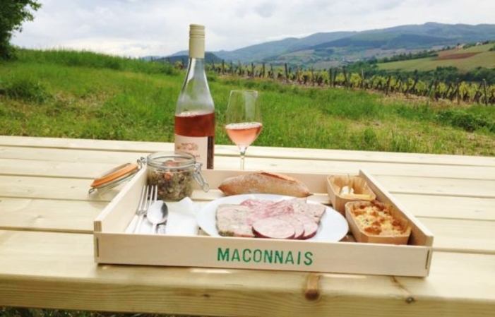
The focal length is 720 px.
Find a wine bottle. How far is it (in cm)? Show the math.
Position in the image: (195, 104)
Edges: (194, 24), (197, 161)
Size in the image = √((197 − 194)² + (161 − 24)²) = 137 px
True size ≈ 25.4 cm
Distance = focal length × true size ÷ size in the image = 720 × 25.4 ÷ 137 = 133.5 cm
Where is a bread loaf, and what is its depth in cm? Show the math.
Position in the image: (264, 185)
Edges: (221, 183), (307, 188)
Size in the image = √((307 − 221)² + (188 − 183)²) = 86 px
True size ≈ 15.3 cm
Distance = focal length × true size ÷ size in the image = 720 × 15.3 ÷ 86 = 128.1 cm
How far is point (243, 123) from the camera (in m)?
1.324
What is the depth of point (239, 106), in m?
1.317
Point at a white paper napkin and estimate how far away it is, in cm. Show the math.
Position in the image: (174, 221)
Edges: (125, 231), (195, 215)
Size in the image = √((195 − 125)² + (231 − 215)²) = 72 px
True size ≈ 11.4 cm
Distance = focal length × true size ÷ size in the image = 720 × 11.4 ÷ 72 = 114.0 cm
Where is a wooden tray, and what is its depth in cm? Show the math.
Position in the image: (246, 247)
Edges: (97, 230), (430, 247)
Size in the image = √((430 − 97)² + (247 − 230)²) = 333 px
True size ≈ 46.9 cm
Distance = focal length × true size ÷ size in the image = 720 × 46.9 ÷ 333 = 101.4 cm
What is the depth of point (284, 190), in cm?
126.9
